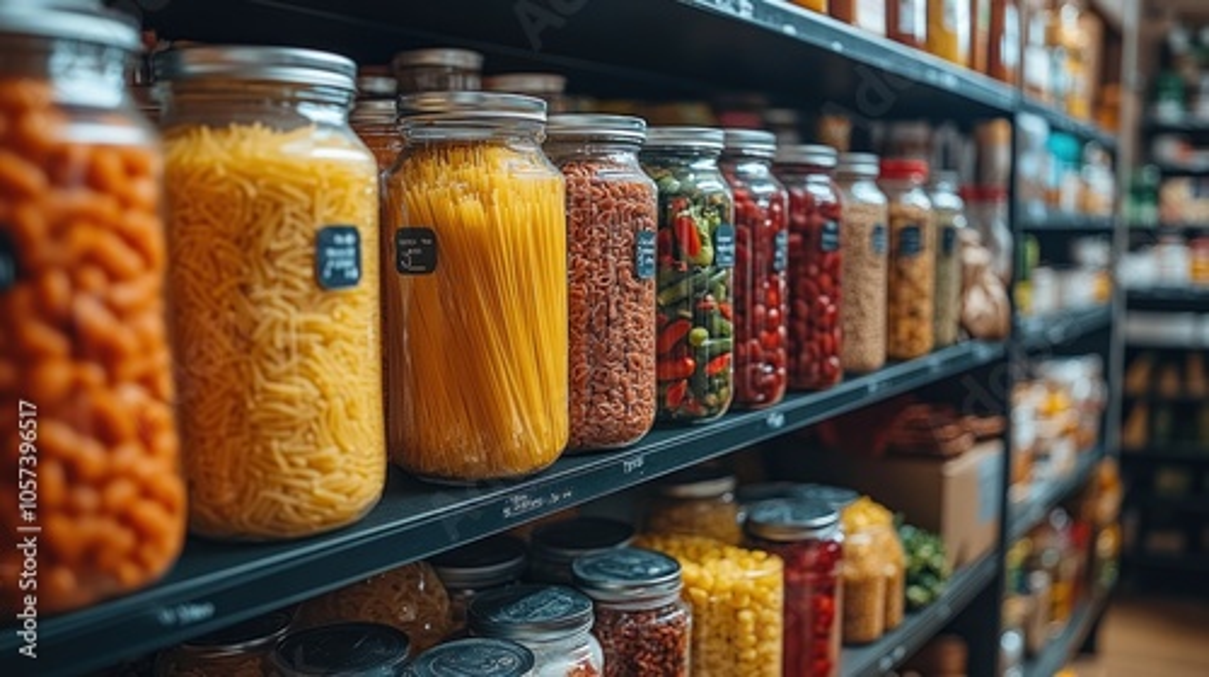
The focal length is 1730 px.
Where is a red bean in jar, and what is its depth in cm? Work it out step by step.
Pixel: (758, 269)
Opposite edges: (753, 131), (762, 407)
Size in the image = sqrt((762 - 753)^2 + (407 - 131)^2) = 276 px
Actual size: about 21.4 cm
Distance from the camera = focal length * actual size / size in the image = 1730 * 21.4 / 276 = 134.1 cm
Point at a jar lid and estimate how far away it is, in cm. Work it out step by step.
Pixel: (259, 66)
Opposite edges: (155, 61), (356, 68)
Size in the image = sqrt((356 - 155)^2 + (68 - 61)^2) = 201 px
Actual size: about 10.6 cm
Distance from the camera = focal length * actual size / size in the image = 1730 * 10.6 / 201 = 91.2 cm
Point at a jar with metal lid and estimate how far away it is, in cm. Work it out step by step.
Pixel: (274, 288)
Opposite edges: (255, 47), (288, 535)
Size in the image = sqrt((288 - 255)^2 + (535 - 47)^2) = 489 px
Actual size: about 25.8 cm
Distance from the camera = focal length * actual size / size in the image = 1730 * 25.8 / 489 = 91.3 cm
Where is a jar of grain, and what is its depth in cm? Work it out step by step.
Pixel: (862, 264)
Opposite edges: (862, 153), (864, 373)
Size in the image = sqrt((864 - 862)^2 + (373 - 153)^2) = 220 px
Actual size: about 19.7 cm
Distance from the camera = focal length * actual size / size in the image = 1730 * 19.7 / 220 = 154.9 cm
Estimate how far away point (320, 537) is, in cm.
94.0
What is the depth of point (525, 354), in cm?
104.8
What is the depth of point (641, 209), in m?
1.153
